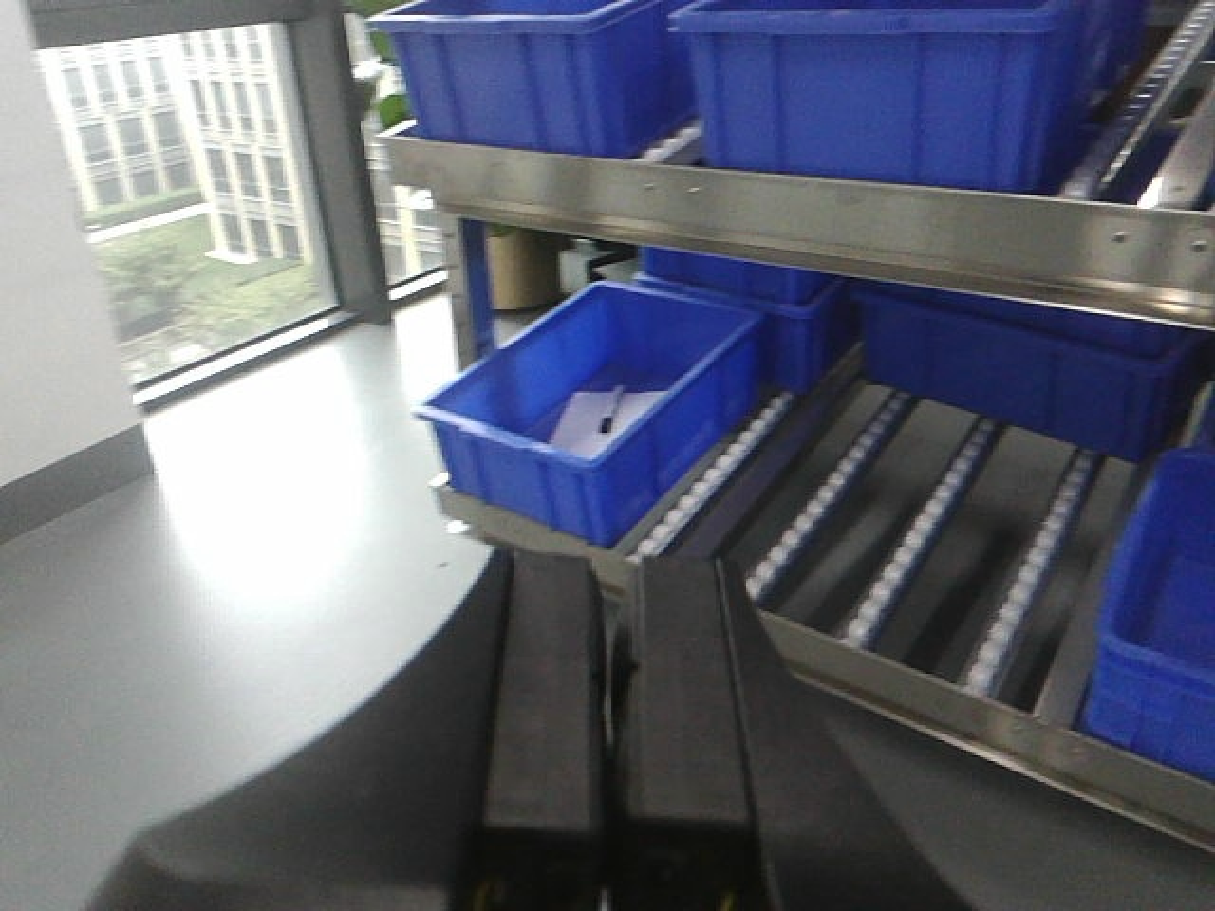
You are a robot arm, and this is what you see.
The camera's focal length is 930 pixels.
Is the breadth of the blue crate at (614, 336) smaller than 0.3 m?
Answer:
No.
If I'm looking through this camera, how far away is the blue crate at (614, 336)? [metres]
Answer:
Depth: 1.70 m.
